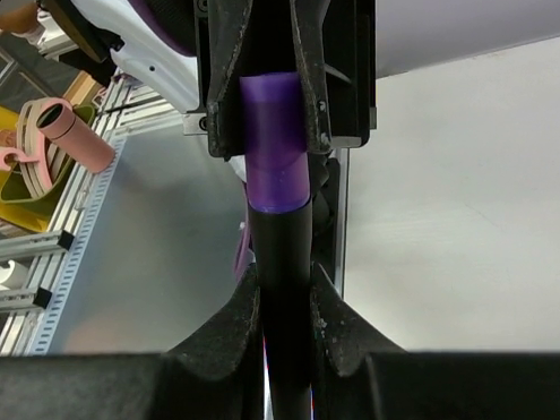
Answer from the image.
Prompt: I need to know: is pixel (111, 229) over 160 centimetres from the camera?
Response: no

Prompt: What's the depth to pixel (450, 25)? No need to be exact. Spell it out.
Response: sixty-seven centimetres

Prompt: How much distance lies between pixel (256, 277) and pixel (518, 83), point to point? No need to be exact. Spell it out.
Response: fifty-nine centimetres

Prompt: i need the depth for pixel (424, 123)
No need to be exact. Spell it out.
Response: sixty-two centimetres

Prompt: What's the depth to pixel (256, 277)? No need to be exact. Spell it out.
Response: thirteen centimetres

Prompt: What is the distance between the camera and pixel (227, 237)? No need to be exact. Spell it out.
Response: sixty-six centimetres

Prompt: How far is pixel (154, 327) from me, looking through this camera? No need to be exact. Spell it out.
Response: sixty-three centimetres

